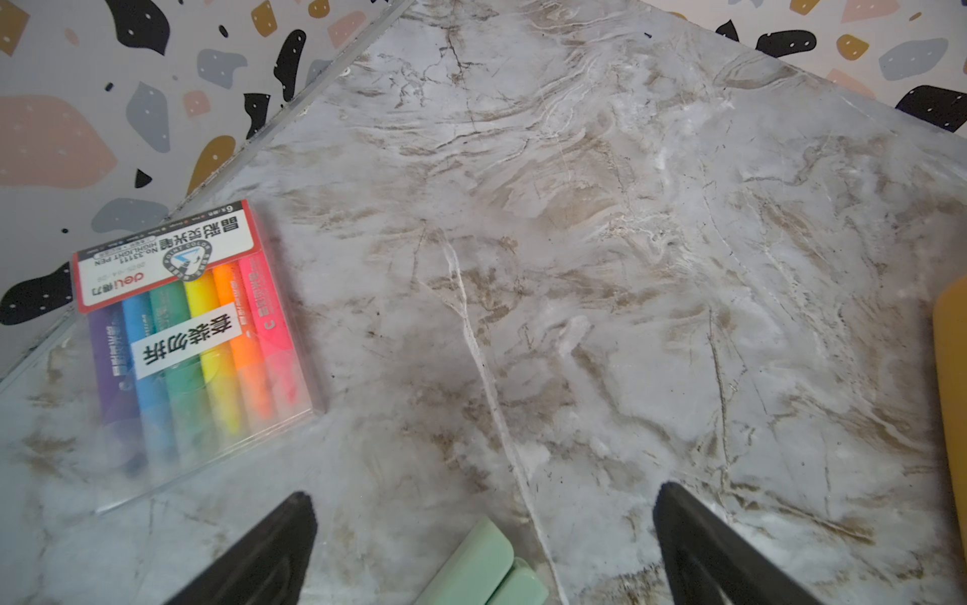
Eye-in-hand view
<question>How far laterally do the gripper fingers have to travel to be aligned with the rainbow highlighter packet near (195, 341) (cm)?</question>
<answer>left by 14.8 cm</answer>
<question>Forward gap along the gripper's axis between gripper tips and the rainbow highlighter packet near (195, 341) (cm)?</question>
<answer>approx. 9.1 cm</answer>
